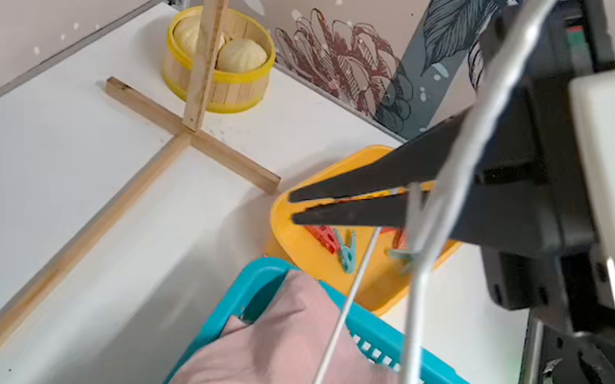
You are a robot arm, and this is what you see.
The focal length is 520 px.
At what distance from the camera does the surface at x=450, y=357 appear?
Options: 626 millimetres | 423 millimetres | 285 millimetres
626 millimetres
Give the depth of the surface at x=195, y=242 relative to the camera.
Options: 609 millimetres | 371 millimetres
609 millimetres
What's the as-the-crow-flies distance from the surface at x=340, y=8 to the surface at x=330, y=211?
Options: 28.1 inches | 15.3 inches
28.1 inches
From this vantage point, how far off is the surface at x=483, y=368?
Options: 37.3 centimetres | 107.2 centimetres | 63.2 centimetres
63.2 centimetres
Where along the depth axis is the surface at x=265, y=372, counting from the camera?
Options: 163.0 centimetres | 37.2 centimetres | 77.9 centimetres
37.2 centimetres
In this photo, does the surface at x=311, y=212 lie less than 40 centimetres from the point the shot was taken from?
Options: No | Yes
Yes
